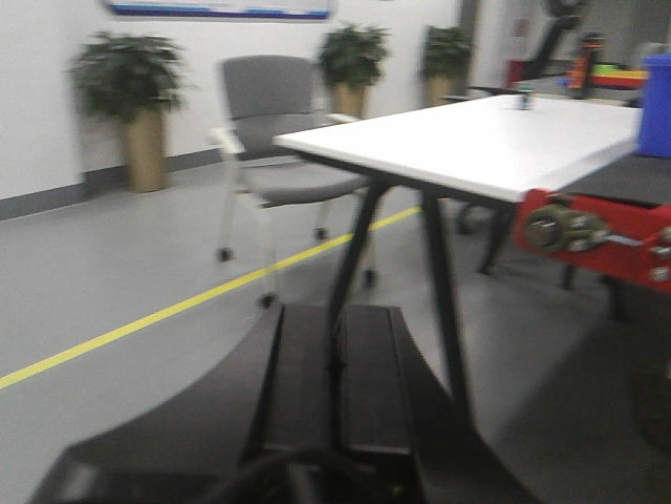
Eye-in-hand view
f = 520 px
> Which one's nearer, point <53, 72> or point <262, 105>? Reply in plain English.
Looks like point <262, 105>.
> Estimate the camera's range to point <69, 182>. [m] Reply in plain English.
Close to 3.10 meters.
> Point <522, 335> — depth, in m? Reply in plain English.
It's roughly 1.73 meters from the lens.
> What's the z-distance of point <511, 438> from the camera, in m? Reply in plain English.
It's roughly 1.31 meters from the lens.
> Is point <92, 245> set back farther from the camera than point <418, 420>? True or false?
true
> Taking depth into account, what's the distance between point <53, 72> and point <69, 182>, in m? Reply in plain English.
Straight line: 0.62 meters.
